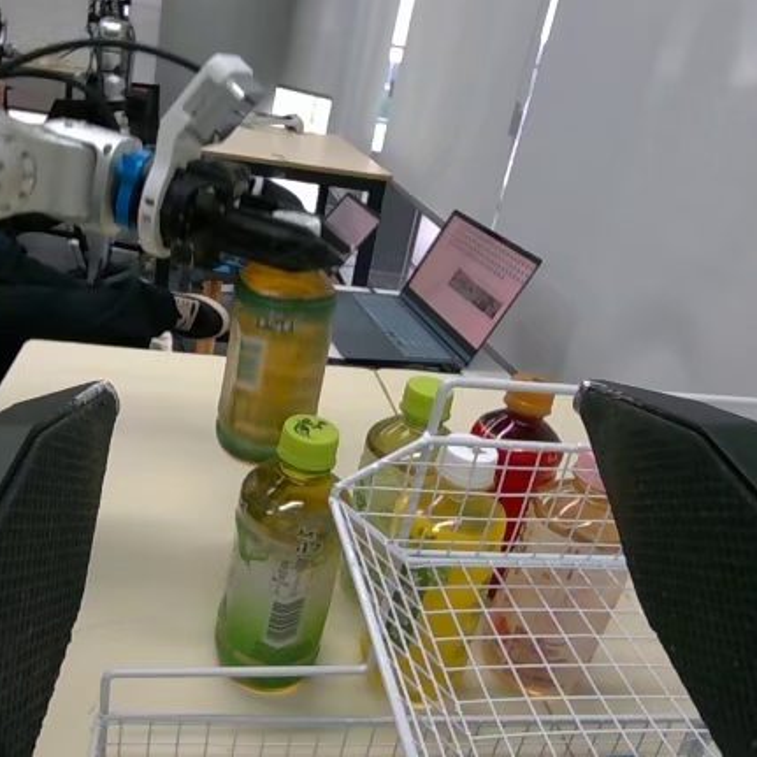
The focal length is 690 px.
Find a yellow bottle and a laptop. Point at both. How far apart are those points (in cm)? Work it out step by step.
Yellow bottle: pixel (283, 308), depth ≈ 38.0 cm
Laptop: pixel (469, 278), depth ≈ 115.0 cm
Difference across the image ≈ 30.8 cm
Depth difference = 115.0 - 38.0 = 77.0 cm
Total distance = √(difference across the image² + depth difference²) = √(30.8² + 77.0²) = 82.9 cm
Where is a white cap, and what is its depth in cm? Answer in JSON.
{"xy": [466, 466], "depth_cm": 34.0}
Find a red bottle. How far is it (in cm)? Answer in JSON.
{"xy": [504, 422], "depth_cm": 43.8}
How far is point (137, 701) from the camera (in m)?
0.360
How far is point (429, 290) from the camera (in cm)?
123.1
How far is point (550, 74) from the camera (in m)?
1.222
